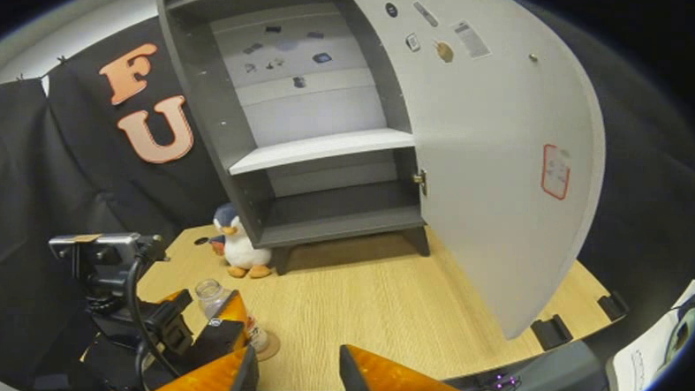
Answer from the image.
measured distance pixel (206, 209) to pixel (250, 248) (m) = 0.491
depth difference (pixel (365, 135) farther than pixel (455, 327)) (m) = 0.269
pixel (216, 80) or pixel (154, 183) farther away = pixel (154, 183)
